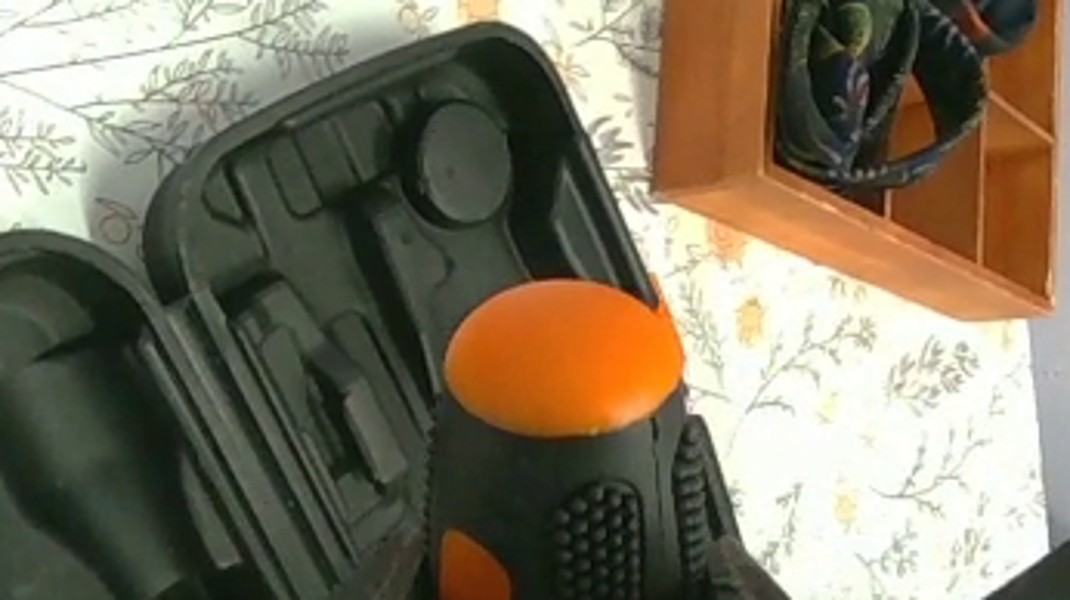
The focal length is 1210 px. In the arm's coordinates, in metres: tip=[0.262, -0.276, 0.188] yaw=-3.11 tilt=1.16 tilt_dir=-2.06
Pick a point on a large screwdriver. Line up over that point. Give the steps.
Large screwdriver: at (567, 514)
Where the gripper would land: (3, 517)
Error right in the image ≈ -0.029 m, after correcting for the viewing angle (in raw pixels, the point is right of the landing spot)
Error up in the image ≈ 0.007 m
Image right, in the arm's axes = (cos(yaw), sin(yaw)) = (cos(-3.11), sin(-3.11)) = (-1.000, -0.032)
Image up, in the arm's axes = (-sin(yaw), cos(yaw)) = (0.032, -1.000)
Move = error right × image right + error up × image up = -0.029 × (-1.000, -0.032) + 0.007 × (0.032, -1.000) = (0.029, -0.006) m
Target = tip + move = (0.262, -0.276) + (0.029, -0.006) = (0.291, -0.282) m
Distance to move = √(0.029² + (-0.006)²) = 0.030 m
Lined up before the move (within 0.02 m)? 0.030 ≥ 0.02, so no
